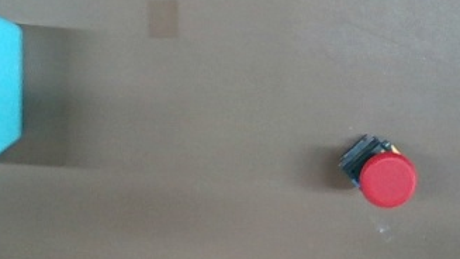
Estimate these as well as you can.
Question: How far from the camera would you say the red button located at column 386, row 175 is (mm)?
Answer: 379 mm

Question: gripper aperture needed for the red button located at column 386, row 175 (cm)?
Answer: 4 cm

